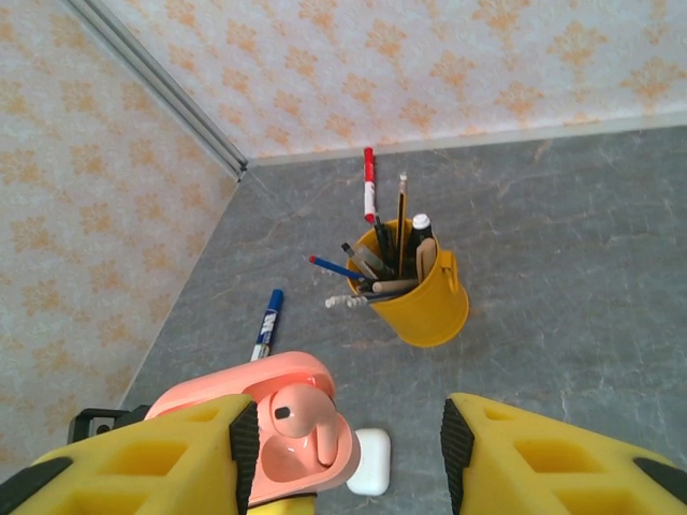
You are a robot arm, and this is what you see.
Can you tell me whether point x=338, y=235 or the yellow cup at pixel x=421, y=298 is closer to the camera? Answer in a sentence.
Point x=338, y=235 and the yellow cup at pixel x=421, y=298 differ in depth, and the closer of them is the yellow cup at pixel x=421, y=298.
So how far away from us is point x=593, y=68 in this picture? Tell me briefly.
Point x=593, y=68 lies at roughly 47.9 cm from the camera.
Which is nearer to the camera, would you say: point x=465, y=223 or point x=67, y=140? Answer in a sentence.
Of point x=465, y=223 and point x=67, y=140, the lower depth value goes to point x=465, y=223.
Say the depth of point x=567, y=292. Tell me briefly.
In camera coordinates, point x=567, y=292 has a depth of 42.2 cm.
Tell me how far into the scene point x=9, y=221 sits, measured from the camera. Tell me briefly.
The camera sees point x=9, y=221 at a depth of 58.2 cm.
